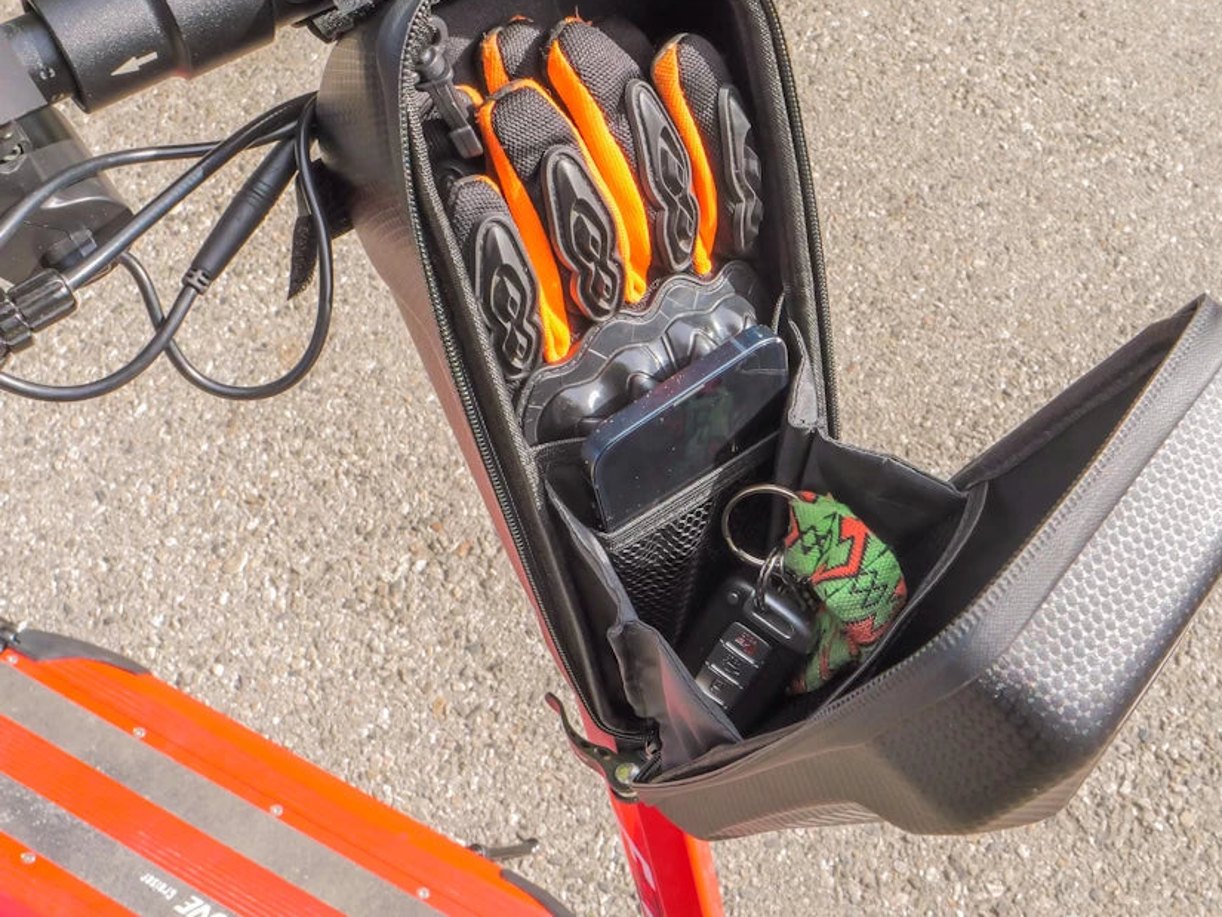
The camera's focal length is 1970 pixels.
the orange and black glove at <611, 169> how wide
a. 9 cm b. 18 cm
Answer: a. 9 cm
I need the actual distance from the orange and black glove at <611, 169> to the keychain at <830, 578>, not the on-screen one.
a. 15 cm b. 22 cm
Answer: a. 15 cm
